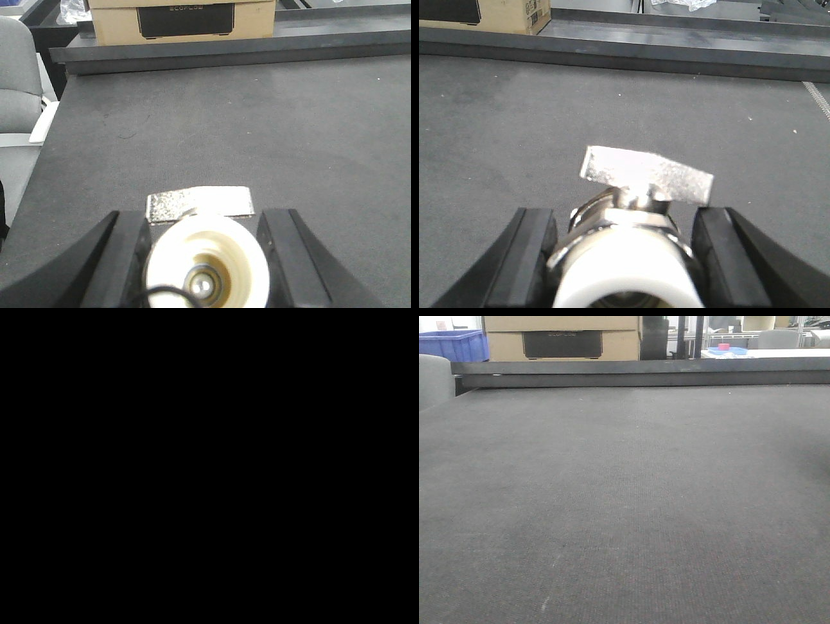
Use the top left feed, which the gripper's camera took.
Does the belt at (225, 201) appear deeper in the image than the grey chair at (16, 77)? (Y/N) N.
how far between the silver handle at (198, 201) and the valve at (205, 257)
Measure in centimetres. Around 3.7 cm.
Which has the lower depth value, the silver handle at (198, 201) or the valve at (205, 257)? The valve.
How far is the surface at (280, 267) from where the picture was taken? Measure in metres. Around 0.083 m.
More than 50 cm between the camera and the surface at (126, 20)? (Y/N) Y.
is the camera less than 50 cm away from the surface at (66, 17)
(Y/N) N.
